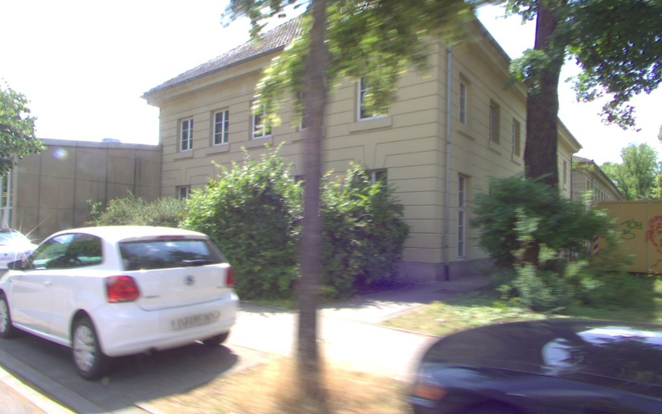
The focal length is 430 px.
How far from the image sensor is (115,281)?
13.1 feet

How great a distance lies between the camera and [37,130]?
14.8m

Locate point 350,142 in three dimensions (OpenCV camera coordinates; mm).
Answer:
(633, -2056, 14240)

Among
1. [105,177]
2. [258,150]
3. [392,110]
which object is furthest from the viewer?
[105,177]

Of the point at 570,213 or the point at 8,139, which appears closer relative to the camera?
the point at 570,213

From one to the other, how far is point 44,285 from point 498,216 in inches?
310

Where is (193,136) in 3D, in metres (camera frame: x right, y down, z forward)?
(-6.36, -3.11, 19.66)

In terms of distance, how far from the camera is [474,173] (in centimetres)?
1496

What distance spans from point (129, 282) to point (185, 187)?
1739cm

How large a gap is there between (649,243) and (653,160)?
253 feet

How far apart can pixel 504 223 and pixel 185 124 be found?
18034 mm

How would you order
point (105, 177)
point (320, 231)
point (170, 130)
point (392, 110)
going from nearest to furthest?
1. point (320, 231)
2. point (392, 110)
3. point (105, 177)
4. point (170, 130)

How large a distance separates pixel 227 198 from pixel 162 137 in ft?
45.8

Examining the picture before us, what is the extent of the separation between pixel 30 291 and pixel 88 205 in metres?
15.2

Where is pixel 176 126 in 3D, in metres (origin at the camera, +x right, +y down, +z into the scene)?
(-7.51, -3.77, 20.65)

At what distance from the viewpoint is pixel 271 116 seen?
4894 millimetres

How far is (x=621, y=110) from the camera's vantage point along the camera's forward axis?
55.6 feet

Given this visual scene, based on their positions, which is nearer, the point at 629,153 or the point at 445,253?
the point at 445,253

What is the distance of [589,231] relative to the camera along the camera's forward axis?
8492mm

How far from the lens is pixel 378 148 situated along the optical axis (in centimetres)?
1359

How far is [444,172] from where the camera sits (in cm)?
1283

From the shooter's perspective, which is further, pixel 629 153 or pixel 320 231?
pixel 629 153

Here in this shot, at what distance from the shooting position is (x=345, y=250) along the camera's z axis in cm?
975
